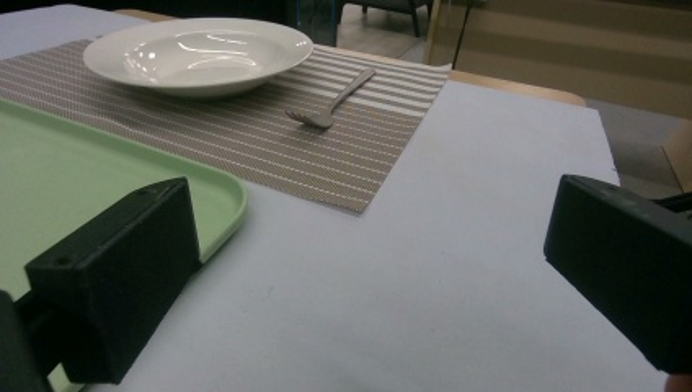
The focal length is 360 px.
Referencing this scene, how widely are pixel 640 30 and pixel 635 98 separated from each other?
23.8cm

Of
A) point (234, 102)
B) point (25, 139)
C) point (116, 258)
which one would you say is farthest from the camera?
point (234, 102)

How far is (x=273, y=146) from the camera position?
277 millimetres

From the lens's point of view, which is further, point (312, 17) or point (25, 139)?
point (312, 17)

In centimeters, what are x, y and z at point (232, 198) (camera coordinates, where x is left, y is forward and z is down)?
(6.9, 21.8, 0.1)

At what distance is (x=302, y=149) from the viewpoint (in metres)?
0.276

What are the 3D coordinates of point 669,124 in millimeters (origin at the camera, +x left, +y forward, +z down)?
(-1844, 1993, -409)

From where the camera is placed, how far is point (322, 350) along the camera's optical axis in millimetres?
151

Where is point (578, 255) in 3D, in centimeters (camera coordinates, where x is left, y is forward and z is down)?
(-5.5, 8.3, 1.4)

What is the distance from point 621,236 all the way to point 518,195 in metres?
0.183

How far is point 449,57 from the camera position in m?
1.442

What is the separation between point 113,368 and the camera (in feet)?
0.198

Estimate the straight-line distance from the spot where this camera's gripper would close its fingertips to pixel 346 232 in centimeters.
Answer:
9.7

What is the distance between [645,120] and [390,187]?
2.521 metres

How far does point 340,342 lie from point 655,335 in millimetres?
113

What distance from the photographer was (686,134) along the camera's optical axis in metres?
1.646

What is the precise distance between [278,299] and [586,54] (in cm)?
154.4

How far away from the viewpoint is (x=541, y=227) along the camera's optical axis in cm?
21.9

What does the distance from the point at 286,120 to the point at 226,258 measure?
0.522 feet

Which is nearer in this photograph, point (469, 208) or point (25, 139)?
point (469, 208)

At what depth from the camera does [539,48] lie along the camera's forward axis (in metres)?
1.324

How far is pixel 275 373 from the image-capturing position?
0.143 meters

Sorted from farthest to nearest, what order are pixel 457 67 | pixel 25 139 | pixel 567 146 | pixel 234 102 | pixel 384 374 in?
pixel 457 67, pixel 234 102, pixel 567 146, pixel 25 139, pixel 384 374

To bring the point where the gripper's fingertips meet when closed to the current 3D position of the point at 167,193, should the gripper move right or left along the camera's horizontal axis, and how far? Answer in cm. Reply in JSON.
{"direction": "left", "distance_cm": 4.8}

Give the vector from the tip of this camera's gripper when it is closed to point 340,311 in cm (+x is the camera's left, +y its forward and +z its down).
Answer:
(1.1, 5.5, 4.6)

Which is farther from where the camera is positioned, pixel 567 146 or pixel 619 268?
pixel 567 146

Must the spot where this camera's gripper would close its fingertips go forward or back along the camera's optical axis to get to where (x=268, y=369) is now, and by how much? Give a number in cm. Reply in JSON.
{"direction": "forward", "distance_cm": 3.1}
